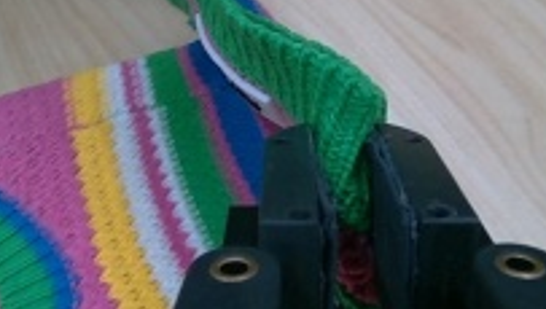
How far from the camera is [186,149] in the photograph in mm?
220

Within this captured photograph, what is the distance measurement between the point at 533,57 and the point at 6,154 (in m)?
0.22

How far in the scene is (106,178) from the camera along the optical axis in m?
0.21

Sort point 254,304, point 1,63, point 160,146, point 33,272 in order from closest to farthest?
point 254,304 → point 33,272 → point 160,146 → point 1,63

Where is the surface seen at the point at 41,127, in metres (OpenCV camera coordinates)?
(-0.087, -0.010, 0.223)

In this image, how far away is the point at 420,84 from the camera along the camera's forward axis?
0.25 m

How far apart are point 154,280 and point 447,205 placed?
0.13 meters

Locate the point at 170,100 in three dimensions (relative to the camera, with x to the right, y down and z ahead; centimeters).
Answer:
(-4.0, -2.1, 23.1)

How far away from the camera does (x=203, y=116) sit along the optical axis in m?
0.23

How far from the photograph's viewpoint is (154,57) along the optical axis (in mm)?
243

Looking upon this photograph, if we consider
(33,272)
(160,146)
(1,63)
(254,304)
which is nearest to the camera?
(254,304)

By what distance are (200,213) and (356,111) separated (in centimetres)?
11.4

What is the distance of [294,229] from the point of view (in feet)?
0.24

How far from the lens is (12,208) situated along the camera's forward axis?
20.5 centimetres

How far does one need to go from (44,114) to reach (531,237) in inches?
7.34

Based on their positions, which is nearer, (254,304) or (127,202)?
(254,304)

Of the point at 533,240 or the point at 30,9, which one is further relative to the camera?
the point at 30,9

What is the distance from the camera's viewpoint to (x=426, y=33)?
263mm

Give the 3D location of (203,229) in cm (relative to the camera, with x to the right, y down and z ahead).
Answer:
(-2.3, 2.5, 20.0)

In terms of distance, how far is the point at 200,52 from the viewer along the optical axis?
0.25m

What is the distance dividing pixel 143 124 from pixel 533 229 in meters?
0.15

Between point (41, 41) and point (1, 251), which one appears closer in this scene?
point (1, 251)

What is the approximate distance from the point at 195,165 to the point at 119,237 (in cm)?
3.7
